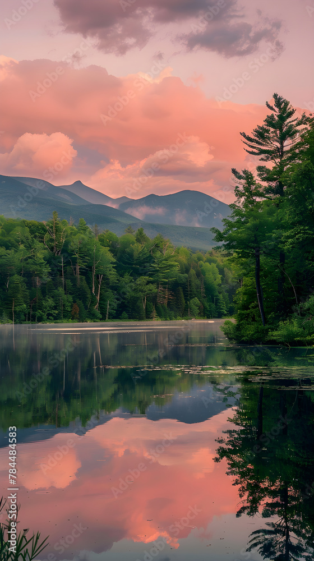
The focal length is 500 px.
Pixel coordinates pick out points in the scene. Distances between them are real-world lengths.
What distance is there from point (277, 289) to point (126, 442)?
126ft

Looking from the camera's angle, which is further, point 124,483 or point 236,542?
point 124,483

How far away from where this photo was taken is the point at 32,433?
13.4 meters

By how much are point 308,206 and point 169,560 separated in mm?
31183

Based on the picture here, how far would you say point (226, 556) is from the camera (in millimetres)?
6816

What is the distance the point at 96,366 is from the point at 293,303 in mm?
22720

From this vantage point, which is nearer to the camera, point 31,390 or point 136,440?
point 136,440

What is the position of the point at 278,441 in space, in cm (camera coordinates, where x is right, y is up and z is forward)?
(291, -386, 1202)

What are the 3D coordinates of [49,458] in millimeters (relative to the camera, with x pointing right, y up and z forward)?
(-2393, -3934, 11133)

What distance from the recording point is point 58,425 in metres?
14.4

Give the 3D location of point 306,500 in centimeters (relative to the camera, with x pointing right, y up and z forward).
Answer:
(252, -370, 846)

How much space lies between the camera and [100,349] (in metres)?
41.5

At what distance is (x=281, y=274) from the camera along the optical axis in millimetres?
45750

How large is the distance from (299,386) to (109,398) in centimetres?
771

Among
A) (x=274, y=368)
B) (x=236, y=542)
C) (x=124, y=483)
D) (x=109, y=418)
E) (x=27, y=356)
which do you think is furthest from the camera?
(x=27, y=356)

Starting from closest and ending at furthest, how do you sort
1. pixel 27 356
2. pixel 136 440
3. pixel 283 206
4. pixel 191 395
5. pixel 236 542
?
pixel 236 542
pixel 136 440
pixel 191 395
pixel 27 356
pixel 283 206

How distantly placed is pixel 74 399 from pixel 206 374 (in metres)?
8.41

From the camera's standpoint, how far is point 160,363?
2988 centimetres

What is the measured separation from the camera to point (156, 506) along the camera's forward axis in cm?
845

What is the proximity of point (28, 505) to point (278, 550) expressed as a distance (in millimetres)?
4160

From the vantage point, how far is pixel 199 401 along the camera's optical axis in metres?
17.6

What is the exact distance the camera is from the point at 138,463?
424 inches

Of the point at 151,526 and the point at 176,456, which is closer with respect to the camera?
the point at 151,526
